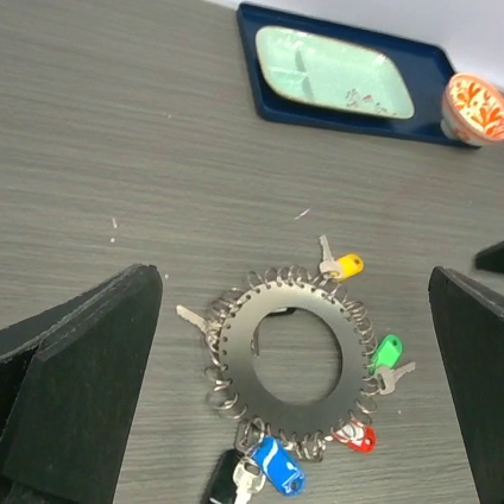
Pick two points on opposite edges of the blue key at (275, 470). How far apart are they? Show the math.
Actual size ≈ 2.2 cm
Edge pixels: (267, 477), (291, 458)
Size in pixels = sqrt((291 - 267)^2 + (477 - 458)^2) = 31 px
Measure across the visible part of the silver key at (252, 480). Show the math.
Actual size ≈ 2.3 cm
Edge pixels: (234, 480), (265, 480)
Size in pixels = 265 - 234 = 31 px
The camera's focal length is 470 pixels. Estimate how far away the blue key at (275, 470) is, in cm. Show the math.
Distance = focal length * actual size / size in pixels = 470 * 2.2 / 31 = 33.4 cm
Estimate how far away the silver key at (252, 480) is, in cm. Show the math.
Distance = focal length * actual size / size in pixels = 470 * 2.3 / 31 = 34.9 cm
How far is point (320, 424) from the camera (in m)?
0.38
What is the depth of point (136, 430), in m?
0.33
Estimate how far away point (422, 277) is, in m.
0.51
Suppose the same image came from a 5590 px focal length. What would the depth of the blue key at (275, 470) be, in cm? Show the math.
Distance = focal length * actual size / size in pixels = 5590 * 2.2 / 31 = 396.7 cm
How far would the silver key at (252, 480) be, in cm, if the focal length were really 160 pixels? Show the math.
Distance = focal length * actual size / size in pixels = 160 * 2.3 / 31 = 11.9 cm
